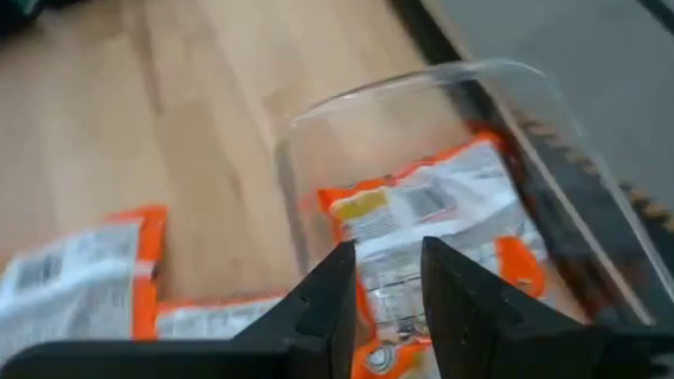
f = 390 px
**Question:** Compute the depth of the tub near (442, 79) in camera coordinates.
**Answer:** 32.3 cm

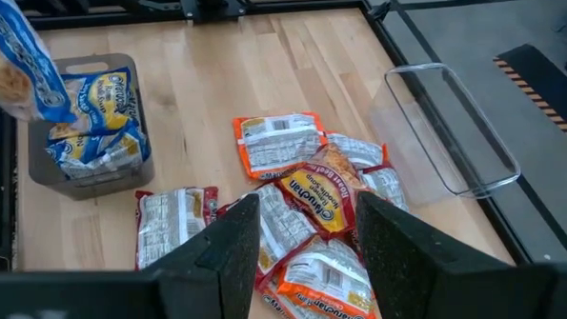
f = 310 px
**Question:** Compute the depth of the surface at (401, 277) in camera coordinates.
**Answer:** 7.7 cm

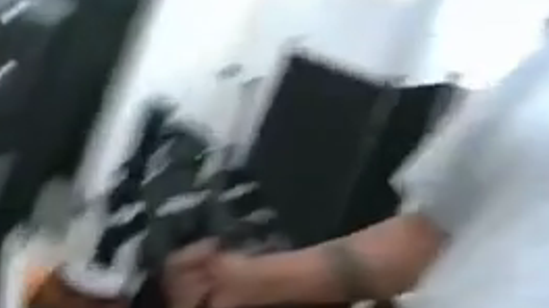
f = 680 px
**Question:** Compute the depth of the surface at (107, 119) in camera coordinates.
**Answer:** 332.1 cm

